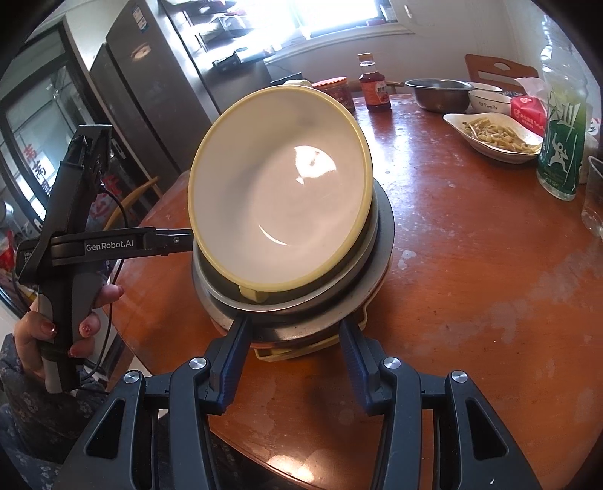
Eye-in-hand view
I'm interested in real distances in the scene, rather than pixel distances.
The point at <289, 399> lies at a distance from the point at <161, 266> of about 276 mm.
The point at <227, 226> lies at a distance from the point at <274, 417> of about 133 mm.
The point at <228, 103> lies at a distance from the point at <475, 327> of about 1224 mm.
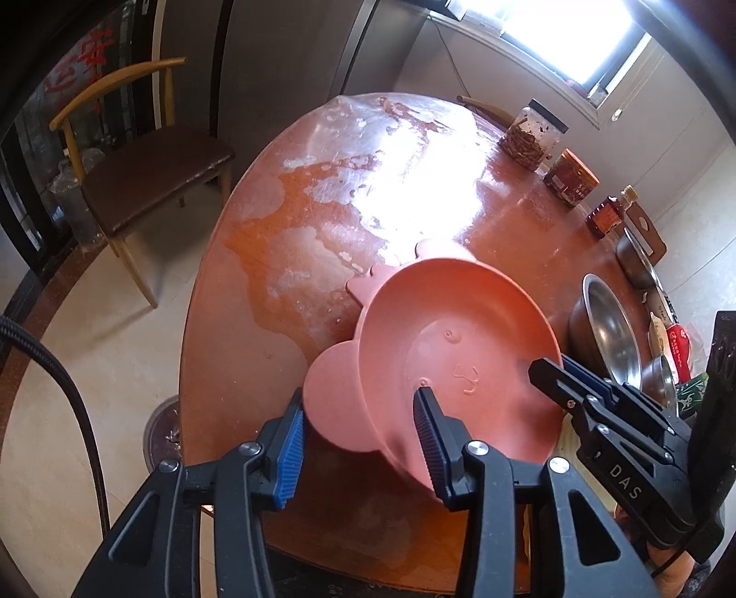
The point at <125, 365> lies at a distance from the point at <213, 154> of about 730 mm.
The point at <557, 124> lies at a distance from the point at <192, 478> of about 649 mm.
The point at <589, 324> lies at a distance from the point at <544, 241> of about 163 mm.
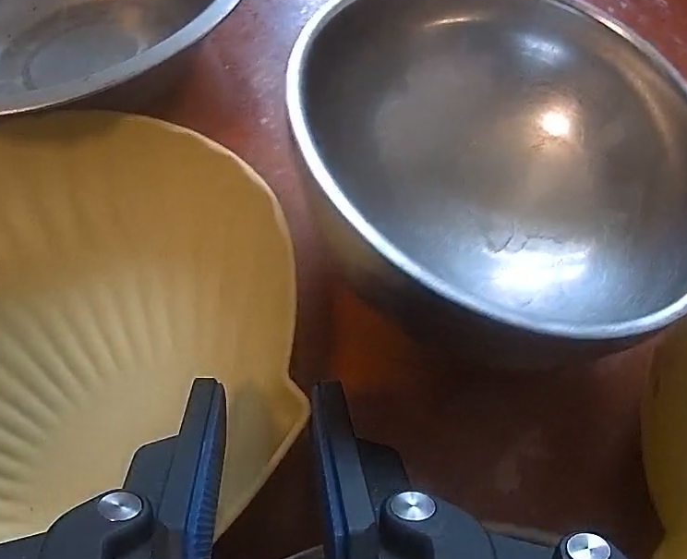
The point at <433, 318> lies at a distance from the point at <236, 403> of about 56 mm.
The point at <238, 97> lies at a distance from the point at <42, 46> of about 96 mm.
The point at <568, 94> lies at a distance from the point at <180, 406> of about 141 mm.
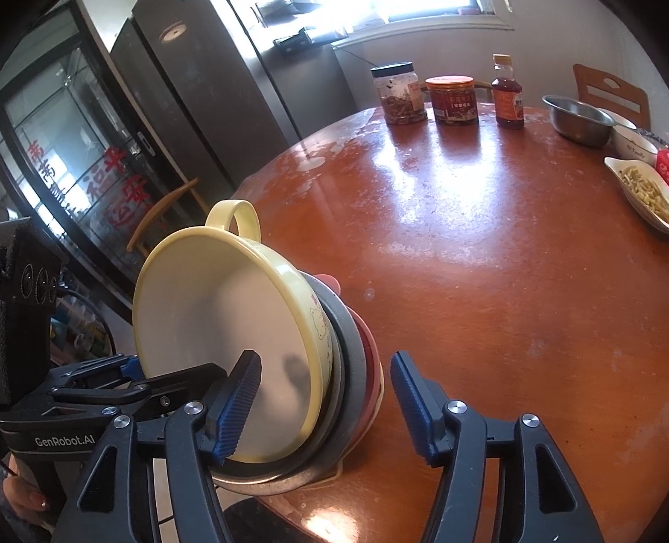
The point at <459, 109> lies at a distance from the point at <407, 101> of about 113 mm.
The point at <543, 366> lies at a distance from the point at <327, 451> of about 155 mm.
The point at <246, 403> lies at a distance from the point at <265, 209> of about 367 mm.
